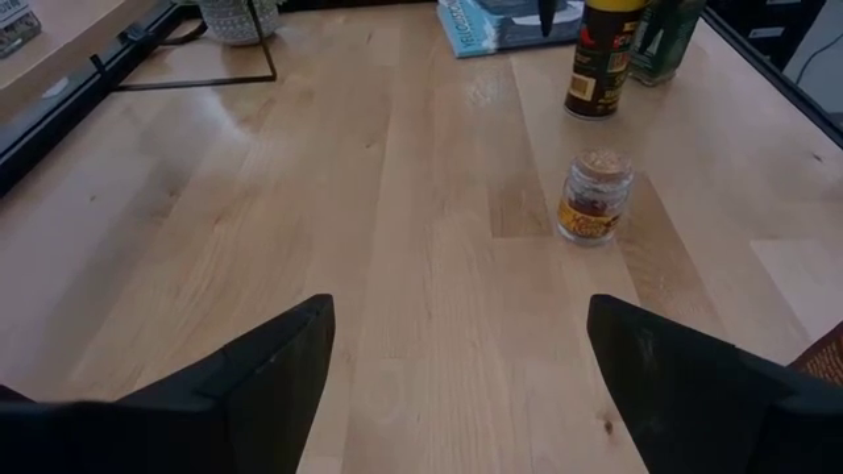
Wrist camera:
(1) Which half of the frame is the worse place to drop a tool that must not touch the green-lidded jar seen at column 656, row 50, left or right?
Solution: right
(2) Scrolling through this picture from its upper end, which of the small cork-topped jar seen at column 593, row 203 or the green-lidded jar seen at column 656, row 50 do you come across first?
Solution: the green-lidded jar
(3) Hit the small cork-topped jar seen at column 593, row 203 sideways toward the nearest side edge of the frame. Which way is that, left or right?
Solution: right
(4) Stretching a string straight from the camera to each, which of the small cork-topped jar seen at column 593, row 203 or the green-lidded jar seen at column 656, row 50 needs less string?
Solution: the small cork-topped jar
